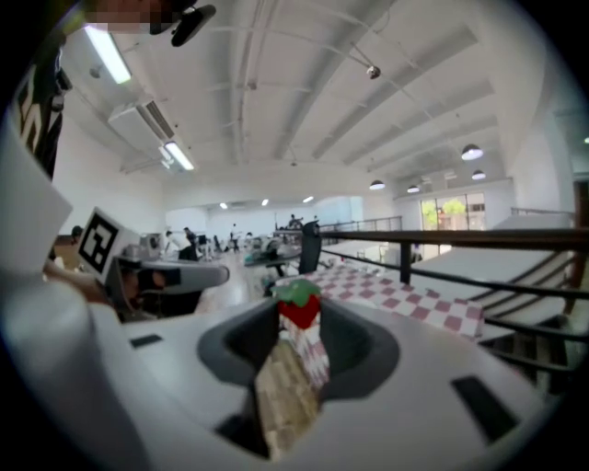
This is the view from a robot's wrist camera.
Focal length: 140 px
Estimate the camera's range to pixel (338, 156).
4.78 m
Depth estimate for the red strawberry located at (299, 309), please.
0.10 m
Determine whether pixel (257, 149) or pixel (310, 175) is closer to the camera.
pixel (257, 149)
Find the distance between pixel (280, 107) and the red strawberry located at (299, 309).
3.57 m
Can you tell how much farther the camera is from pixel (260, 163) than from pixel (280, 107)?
1.94 m
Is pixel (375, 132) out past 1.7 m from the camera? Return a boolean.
true
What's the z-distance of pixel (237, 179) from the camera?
4.14 m
